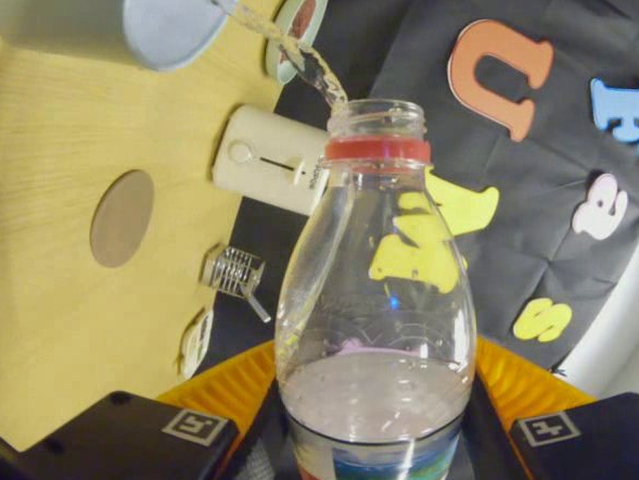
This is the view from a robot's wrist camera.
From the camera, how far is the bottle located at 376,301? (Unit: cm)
8.8 centimeters

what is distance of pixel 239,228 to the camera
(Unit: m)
0.864 meters

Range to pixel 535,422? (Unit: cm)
6.5 centimeters

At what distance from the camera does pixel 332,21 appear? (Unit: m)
0.659 meters

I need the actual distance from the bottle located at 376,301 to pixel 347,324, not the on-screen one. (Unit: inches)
0.4 inches

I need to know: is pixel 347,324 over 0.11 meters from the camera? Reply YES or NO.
NO

